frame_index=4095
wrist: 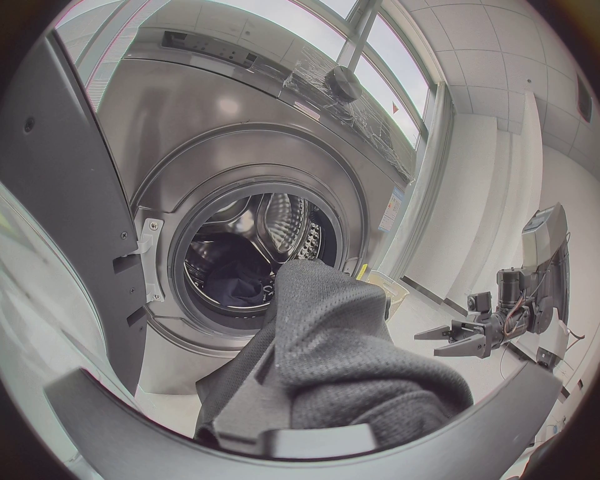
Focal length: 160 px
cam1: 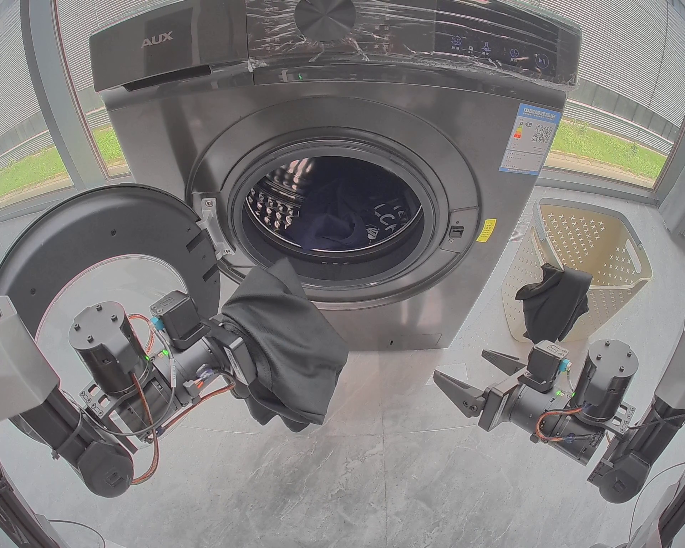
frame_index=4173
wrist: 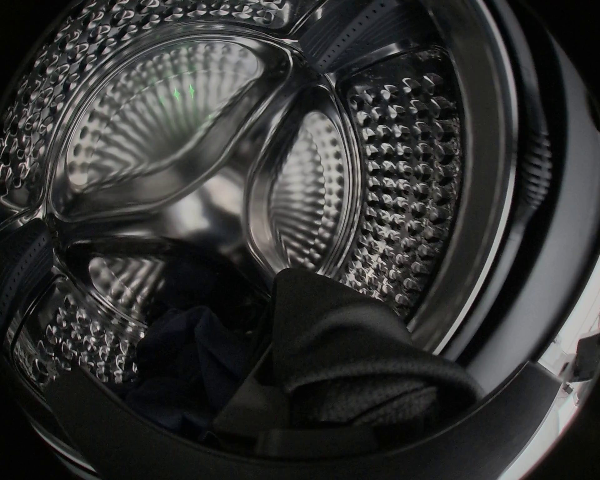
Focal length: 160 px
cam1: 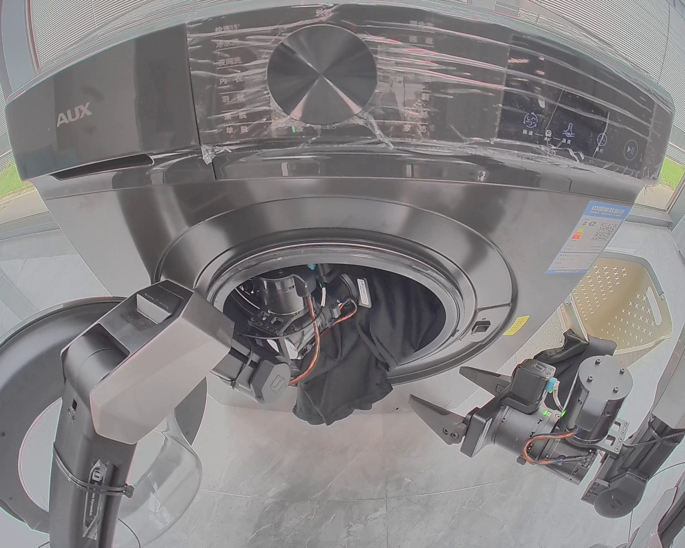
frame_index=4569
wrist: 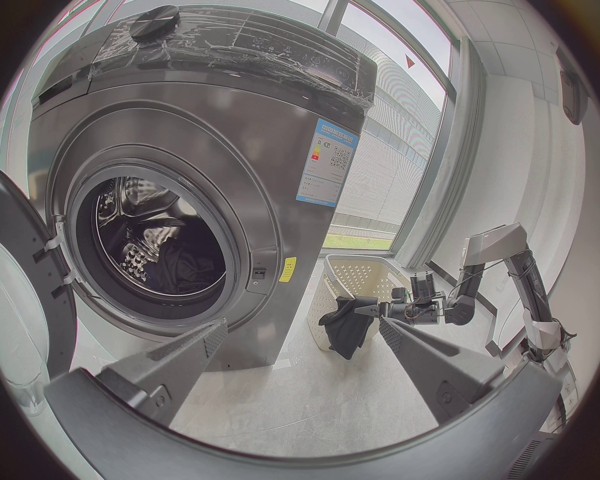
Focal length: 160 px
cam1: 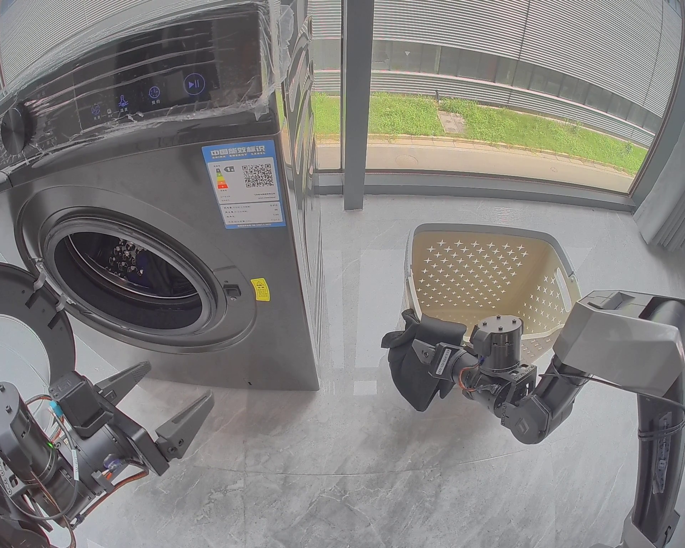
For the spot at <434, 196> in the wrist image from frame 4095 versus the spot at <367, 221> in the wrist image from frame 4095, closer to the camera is the spot at <367, 221> in the wrist image from frame 4095.
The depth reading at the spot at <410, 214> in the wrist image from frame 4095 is 160.9 cm.
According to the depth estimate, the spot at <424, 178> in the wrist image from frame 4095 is 149.7 cm from the camera.
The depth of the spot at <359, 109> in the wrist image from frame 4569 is 16.9 cm.
